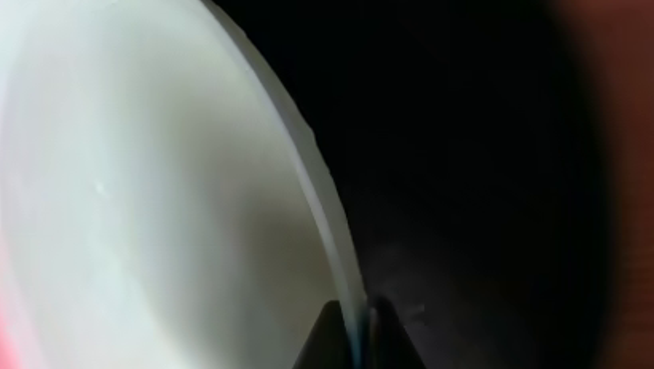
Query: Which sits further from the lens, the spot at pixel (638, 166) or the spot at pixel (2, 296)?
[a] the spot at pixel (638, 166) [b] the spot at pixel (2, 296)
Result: [a] the spot at pixel (638, 166)
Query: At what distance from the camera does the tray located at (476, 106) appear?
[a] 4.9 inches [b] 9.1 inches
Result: [b] 9.1 inches
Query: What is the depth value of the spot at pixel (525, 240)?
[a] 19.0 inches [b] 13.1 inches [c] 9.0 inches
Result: [c] 9.0 inches
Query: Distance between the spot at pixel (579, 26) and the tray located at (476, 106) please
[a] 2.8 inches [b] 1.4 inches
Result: [a] 2.8 inches
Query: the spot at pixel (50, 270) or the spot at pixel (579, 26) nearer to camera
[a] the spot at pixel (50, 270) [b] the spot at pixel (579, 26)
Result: [a] the spot at pixel (50, 270)
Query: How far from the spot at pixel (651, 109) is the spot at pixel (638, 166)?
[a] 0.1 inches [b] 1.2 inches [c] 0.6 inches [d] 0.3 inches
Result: [b] 1.2 inches
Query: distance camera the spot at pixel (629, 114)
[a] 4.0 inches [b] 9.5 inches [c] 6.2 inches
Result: [b] 9.5 inches
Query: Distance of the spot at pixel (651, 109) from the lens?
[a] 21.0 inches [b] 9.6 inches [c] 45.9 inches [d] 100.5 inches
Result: [b] 9.6 inches
